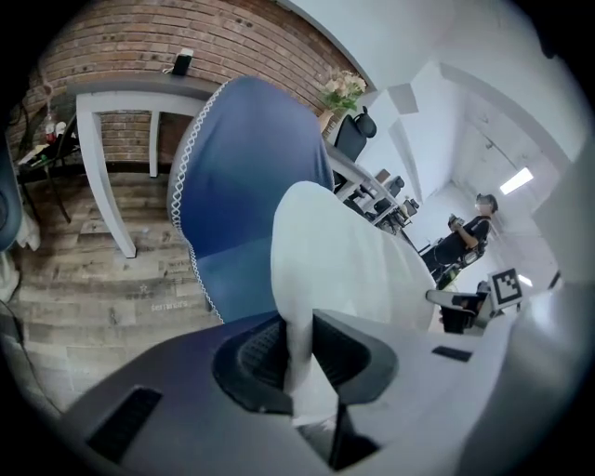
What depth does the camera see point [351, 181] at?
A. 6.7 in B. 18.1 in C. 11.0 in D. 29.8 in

D

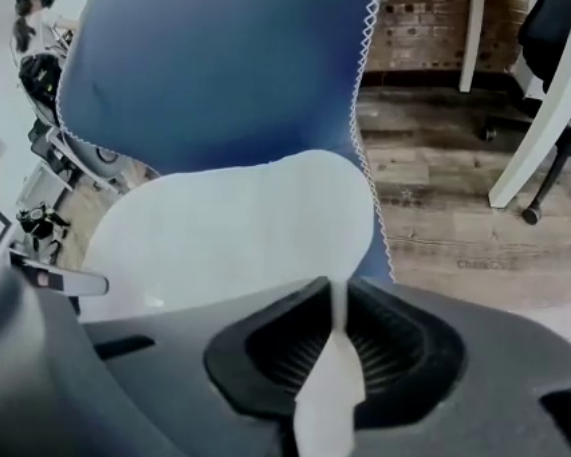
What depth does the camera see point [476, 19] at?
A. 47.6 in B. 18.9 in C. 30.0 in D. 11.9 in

D

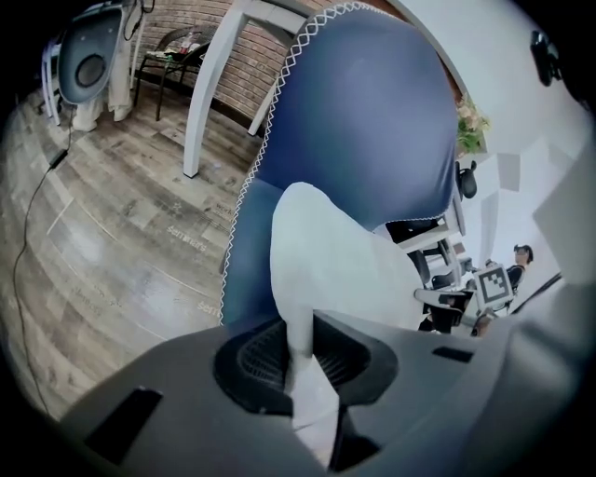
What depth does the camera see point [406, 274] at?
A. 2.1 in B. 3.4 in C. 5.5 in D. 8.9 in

D

